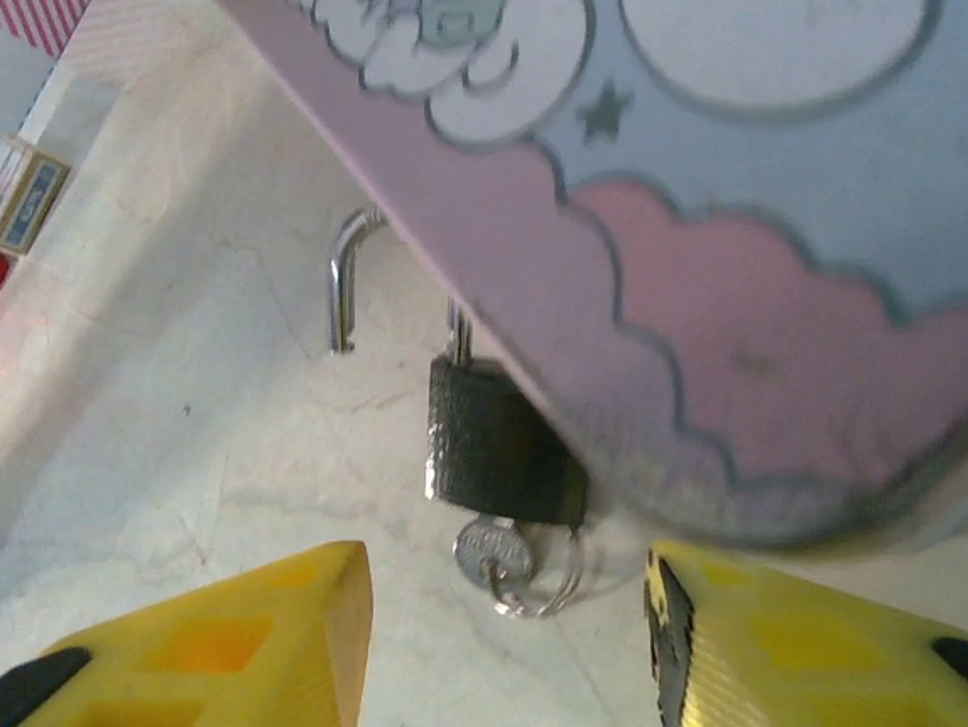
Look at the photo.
- Which direction and how far sideways to align the fingertips with the key at (490, 557) in m?
- Something like 0.003 m left.
- How far should the end effector advance along its axis to be level with the key at (490, 557) in m?
- About 0.033 m along the axis.
- Project the fingertip-to-padlock at (500, 445) vector onto the approach axis: how long is it in m?
- 0.032 m or so.
